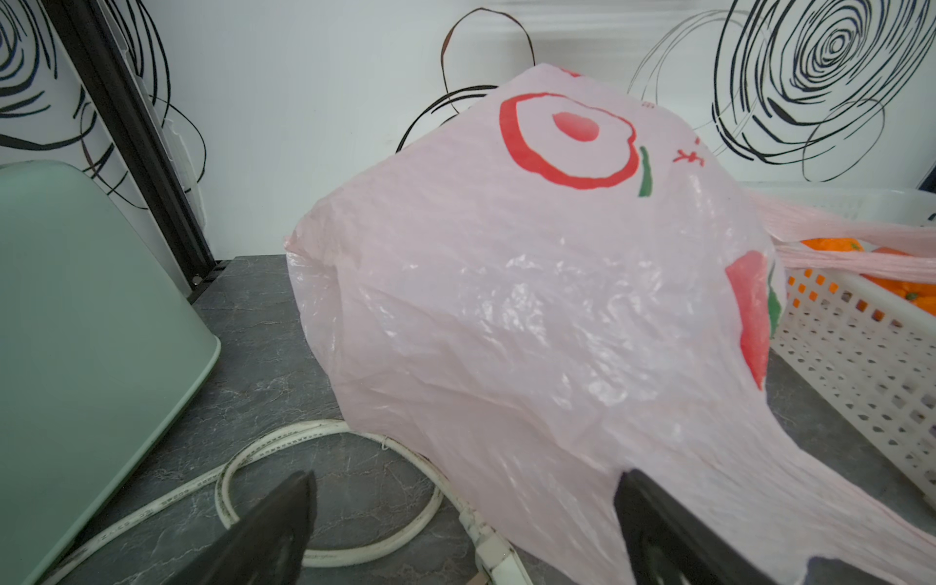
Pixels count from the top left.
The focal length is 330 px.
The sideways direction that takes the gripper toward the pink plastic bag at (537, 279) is right.
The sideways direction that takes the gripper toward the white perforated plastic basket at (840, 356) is right.
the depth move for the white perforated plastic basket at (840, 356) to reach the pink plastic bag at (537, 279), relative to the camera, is closer
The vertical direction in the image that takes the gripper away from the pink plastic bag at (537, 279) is down.
